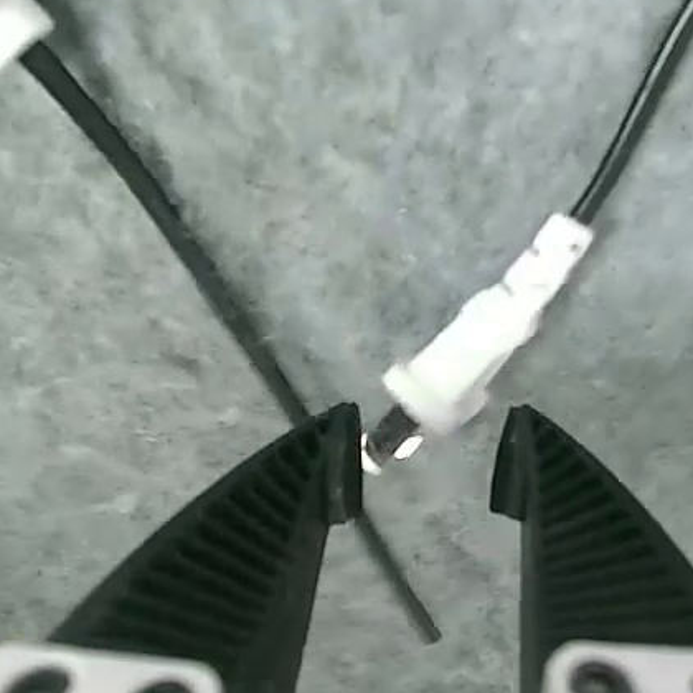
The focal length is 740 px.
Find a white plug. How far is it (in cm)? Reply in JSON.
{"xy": [443, 385], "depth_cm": 13.5}
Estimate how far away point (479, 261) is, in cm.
13.1
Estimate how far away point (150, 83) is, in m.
0.123
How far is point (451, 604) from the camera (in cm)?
17.1
